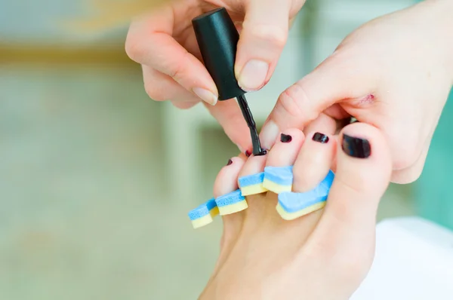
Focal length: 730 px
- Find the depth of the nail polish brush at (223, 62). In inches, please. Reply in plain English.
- From where the picture was taken, the nail polish brush at (223, 62) is about 11.9 inches away.
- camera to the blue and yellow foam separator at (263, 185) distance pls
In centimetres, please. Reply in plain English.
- From where the picture was taken, the blue and yellow foam separator at (263, 185) is about 32.4 centimetres away.
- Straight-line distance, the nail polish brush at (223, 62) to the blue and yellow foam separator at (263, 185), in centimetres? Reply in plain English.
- A straight line from the nail polish brush at (223, 62) to the blue and yellow foam separator at (263, 185) would be 5.9 centimetres long.
